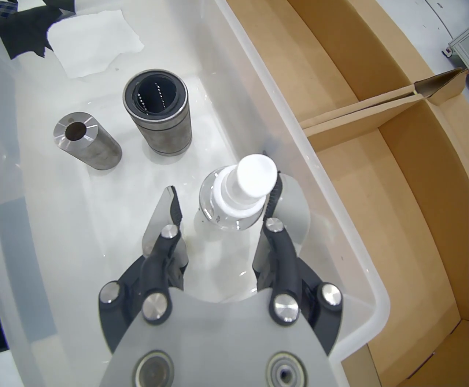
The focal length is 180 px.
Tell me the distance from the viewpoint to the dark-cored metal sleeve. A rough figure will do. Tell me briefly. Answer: Somewhere near 136mm.
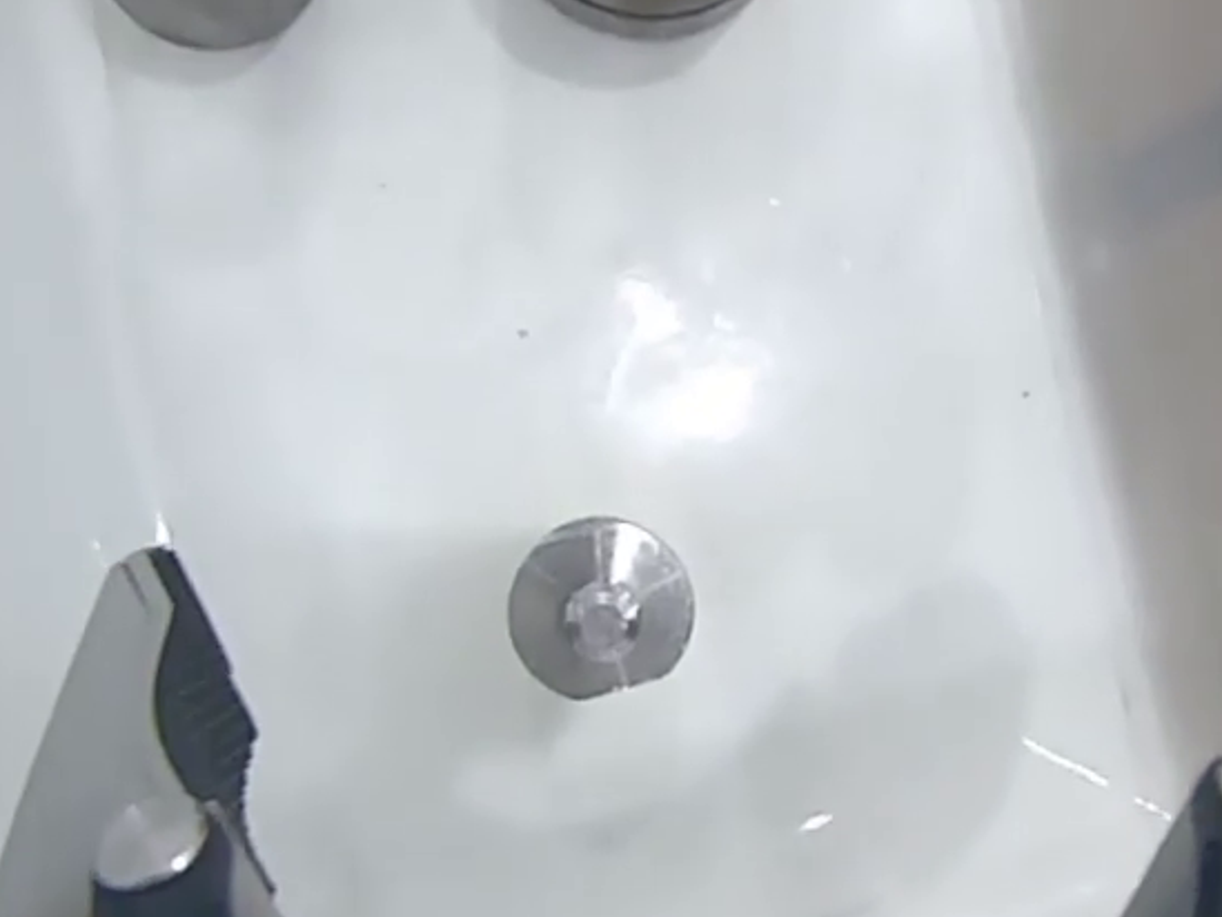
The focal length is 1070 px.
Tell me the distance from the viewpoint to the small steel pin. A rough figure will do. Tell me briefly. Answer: Somewhere near 141mm.
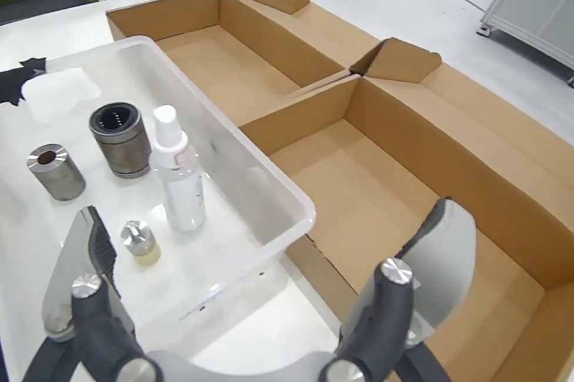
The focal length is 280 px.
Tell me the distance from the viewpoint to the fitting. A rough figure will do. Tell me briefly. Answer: Somewhere near 240mm.
